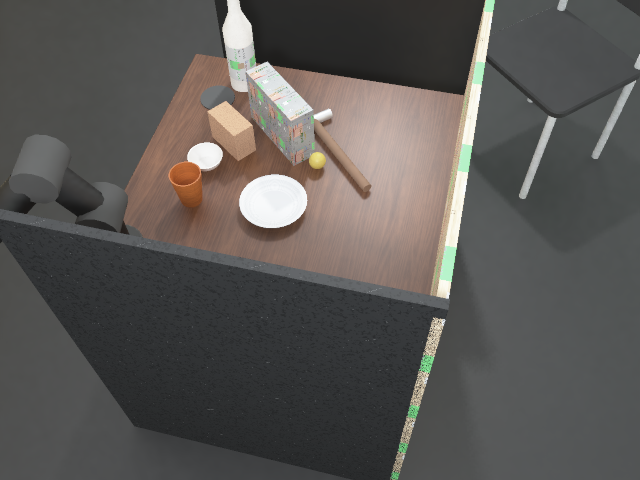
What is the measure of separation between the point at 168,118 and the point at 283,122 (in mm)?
377

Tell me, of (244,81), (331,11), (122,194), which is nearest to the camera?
(122,194)

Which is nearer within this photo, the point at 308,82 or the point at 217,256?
the point at 217,256

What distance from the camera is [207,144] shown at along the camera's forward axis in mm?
1716

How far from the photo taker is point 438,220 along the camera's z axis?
63.16 inches

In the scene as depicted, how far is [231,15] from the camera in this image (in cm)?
168.5

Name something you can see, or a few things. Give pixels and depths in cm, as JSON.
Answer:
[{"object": "cup", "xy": [185, 177], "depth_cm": 162.7}, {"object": "plate", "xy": [273, 201], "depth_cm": 163.9}]

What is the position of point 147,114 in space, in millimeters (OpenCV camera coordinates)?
(-735, -535, 2845)

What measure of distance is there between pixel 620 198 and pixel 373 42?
47.15 inches

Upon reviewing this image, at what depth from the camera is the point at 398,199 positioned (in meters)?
1.642

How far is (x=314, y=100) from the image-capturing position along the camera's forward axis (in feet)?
6.048

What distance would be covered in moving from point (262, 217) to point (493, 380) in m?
1.010

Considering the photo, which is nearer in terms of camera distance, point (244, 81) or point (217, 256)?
point (217, 256)

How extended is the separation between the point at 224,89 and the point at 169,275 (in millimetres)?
832

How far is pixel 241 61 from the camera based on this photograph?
5.832 ft

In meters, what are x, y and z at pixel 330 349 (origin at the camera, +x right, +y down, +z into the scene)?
(0.020, 0.210, 1.280)

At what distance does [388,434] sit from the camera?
1.584 m

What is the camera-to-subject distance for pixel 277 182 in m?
1.661
